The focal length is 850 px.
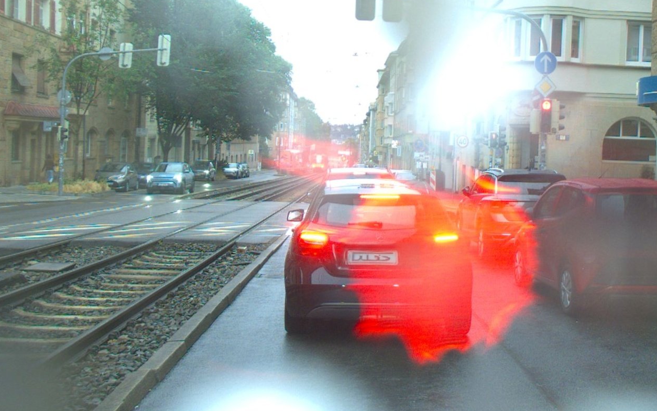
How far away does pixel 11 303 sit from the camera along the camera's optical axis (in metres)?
9.75

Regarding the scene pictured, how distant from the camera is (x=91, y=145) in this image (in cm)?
5494

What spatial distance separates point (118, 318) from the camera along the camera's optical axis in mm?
9360

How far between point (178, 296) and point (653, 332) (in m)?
5.58

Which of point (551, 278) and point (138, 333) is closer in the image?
point (138, 333)

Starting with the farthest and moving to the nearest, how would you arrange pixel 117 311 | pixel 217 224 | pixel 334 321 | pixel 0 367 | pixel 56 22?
pixel 56 22 → pixel 217 224 → pixel 117 311 → pixel 334 321 → pixel 0 367

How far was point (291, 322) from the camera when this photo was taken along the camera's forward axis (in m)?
7.85

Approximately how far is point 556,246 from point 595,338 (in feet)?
6.03

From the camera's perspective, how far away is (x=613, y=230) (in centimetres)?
899

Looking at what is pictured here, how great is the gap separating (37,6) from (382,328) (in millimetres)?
40591

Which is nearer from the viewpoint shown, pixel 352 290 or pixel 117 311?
pixel 352 290

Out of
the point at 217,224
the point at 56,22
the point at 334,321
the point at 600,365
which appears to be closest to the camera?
the point at 334,321

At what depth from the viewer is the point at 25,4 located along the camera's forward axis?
42286 millimetres

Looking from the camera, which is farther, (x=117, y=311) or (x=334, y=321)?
(x=117, y=311)

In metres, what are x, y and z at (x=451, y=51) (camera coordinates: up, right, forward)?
(9.87, 8.29, 56.20)

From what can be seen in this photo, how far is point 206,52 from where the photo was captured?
184 ft

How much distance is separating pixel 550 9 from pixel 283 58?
48442 millimetres

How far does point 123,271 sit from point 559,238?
6.82 meters

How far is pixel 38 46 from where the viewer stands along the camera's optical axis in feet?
144

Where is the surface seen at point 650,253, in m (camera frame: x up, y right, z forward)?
(-0.50, 3.44, 8.88)

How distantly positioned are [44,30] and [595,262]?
34.4m

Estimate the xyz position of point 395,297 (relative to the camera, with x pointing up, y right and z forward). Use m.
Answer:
(-0.77, 0.59, 7.49)

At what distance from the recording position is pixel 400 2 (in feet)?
71.0
